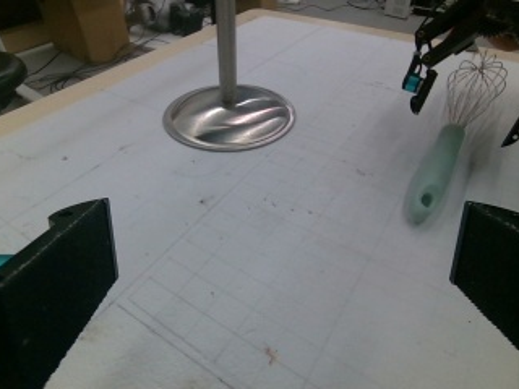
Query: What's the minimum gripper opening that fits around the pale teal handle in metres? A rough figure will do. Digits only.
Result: 0.03
